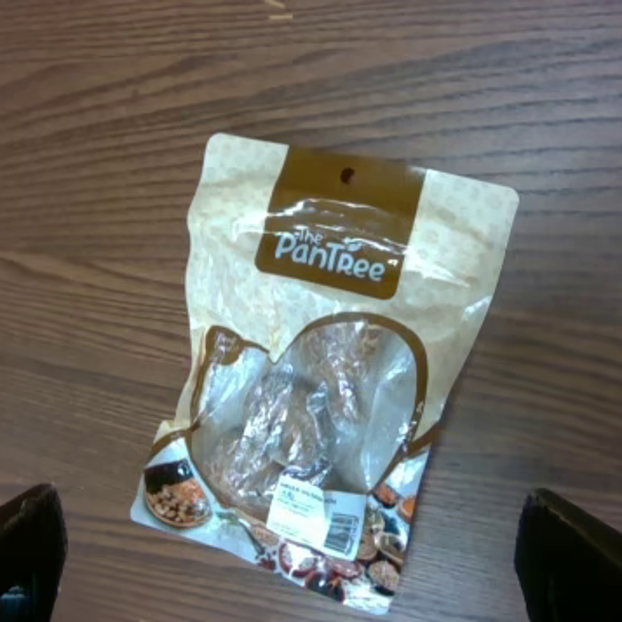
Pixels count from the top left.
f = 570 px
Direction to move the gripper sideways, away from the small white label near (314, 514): left.
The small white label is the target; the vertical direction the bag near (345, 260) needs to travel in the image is down.
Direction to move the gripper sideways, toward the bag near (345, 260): right.
